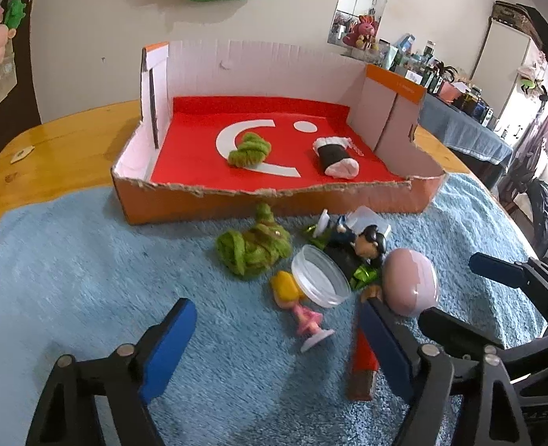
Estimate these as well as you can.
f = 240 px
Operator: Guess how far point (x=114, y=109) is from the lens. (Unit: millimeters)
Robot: 322
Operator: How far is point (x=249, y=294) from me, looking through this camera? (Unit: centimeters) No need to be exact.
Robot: 14
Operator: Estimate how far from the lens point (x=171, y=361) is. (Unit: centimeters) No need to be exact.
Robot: 8
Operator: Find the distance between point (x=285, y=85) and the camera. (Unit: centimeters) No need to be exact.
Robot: 30
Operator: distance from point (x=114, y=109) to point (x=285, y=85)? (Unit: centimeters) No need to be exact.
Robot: 29
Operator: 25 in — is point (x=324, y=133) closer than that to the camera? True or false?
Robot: true
